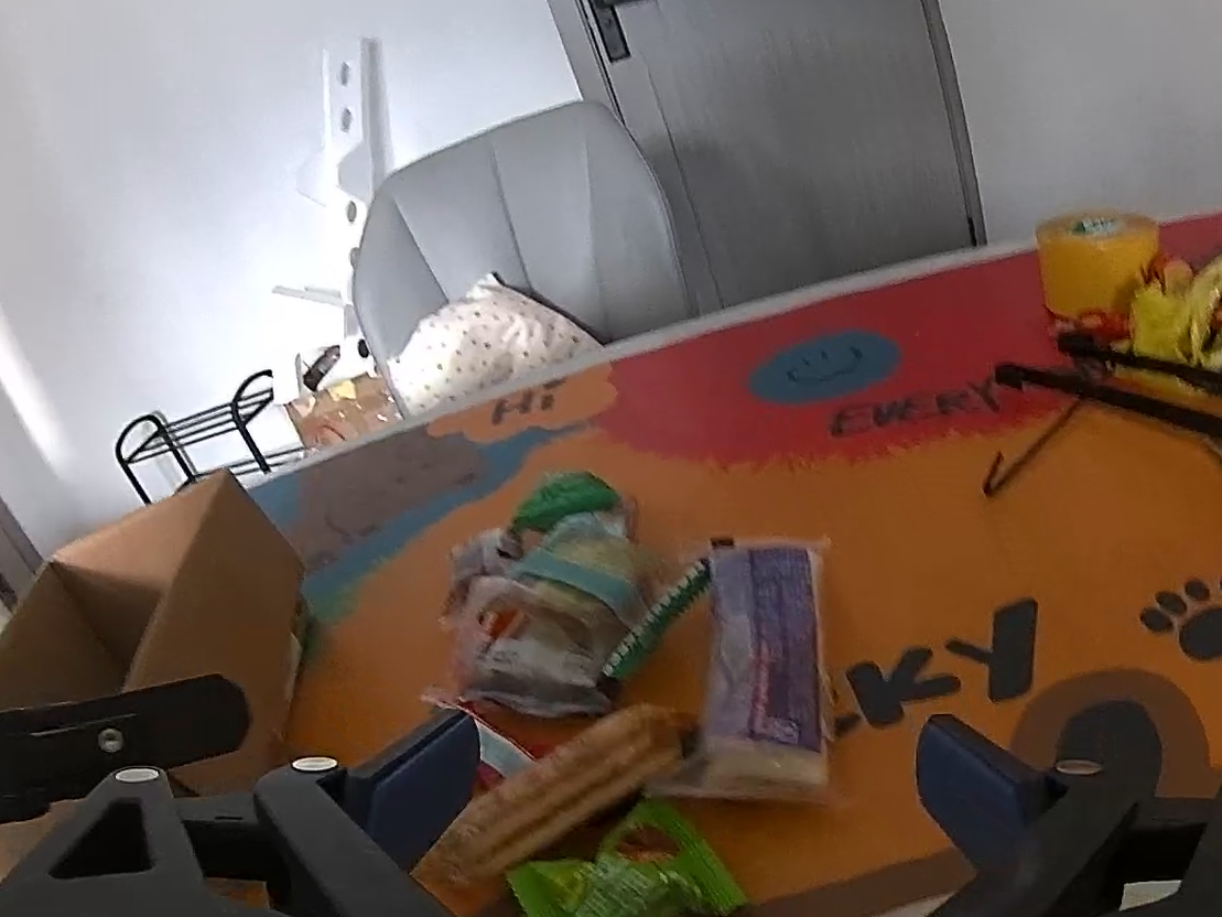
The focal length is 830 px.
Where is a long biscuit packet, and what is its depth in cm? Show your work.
Location: (573, 789)
Opposite edges: (529, 764), (577, 830)
Apparent span = sqrt((577 - 529)^2 + (830 - 764)^2) = 82 px
Actual span ≈ 2.6 cm
Depth = focal length * actual span / apparent span = 830 * 2.6 / 82 = 26.3 cm
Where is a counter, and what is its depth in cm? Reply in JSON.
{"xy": [1055, 524], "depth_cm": 32.7}
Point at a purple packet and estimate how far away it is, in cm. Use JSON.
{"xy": [767, 669], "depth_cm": 26.8}
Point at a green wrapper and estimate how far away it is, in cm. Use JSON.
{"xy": [624, 882], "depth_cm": 22.6}
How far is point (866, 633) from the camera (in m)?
0.313
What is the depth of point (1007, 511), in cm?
34.3
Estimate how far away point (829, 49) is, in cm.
171.8
